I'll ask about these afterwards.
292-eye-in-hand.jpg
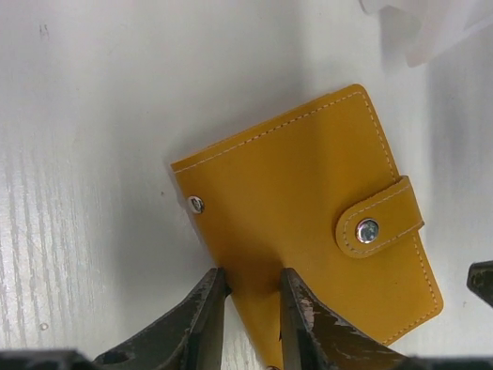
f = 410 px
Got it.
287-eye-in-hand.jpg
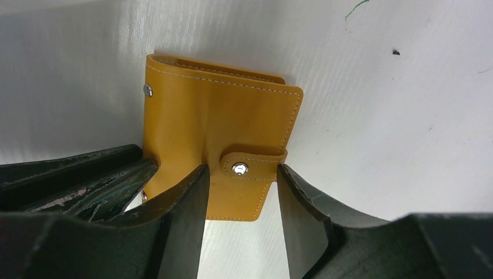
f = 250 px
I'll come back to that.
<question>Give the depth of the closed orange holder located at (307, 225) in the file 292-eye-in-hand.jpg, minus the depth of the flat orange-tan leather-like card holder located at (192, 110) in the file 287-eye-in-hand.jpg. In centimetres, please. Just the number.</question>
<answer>2.2</answer>
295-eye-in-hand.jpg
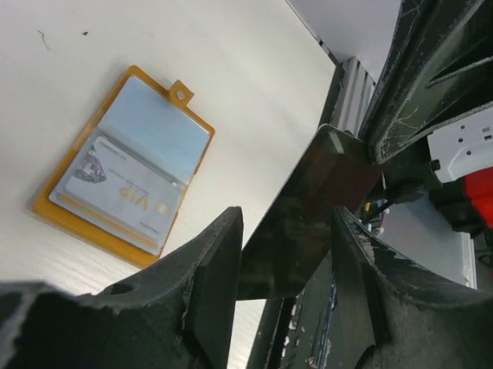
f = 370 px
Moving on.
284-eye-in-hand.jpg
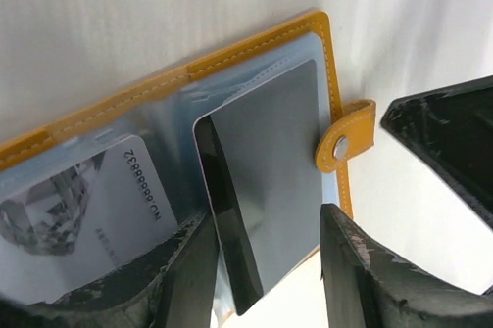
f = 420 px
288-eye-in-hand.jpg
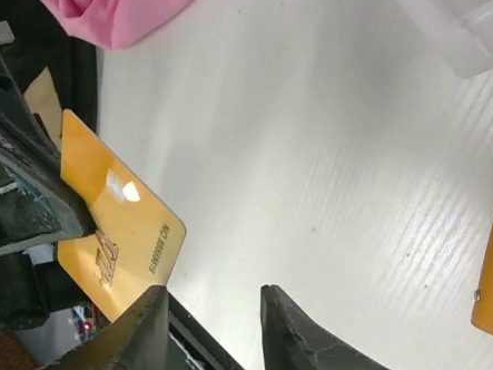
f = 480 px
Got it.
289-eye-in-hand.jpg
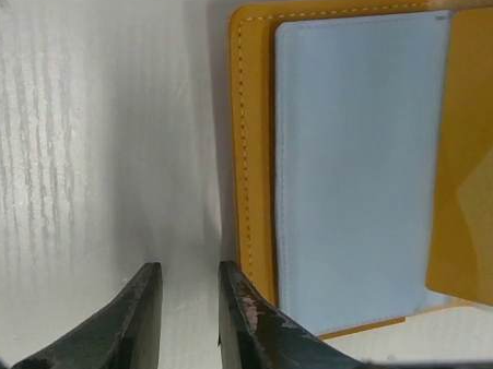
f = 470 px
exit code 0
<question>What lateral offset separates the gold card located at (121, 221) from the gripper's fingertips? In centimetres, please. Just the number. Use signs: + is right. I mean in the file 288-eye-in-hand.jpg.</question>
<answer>-2.9</answer>
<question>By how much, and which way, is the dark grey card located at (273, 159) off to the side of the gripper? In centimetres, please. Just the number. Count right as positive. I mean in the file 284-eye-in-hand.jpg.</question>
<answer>+0.2</answer>
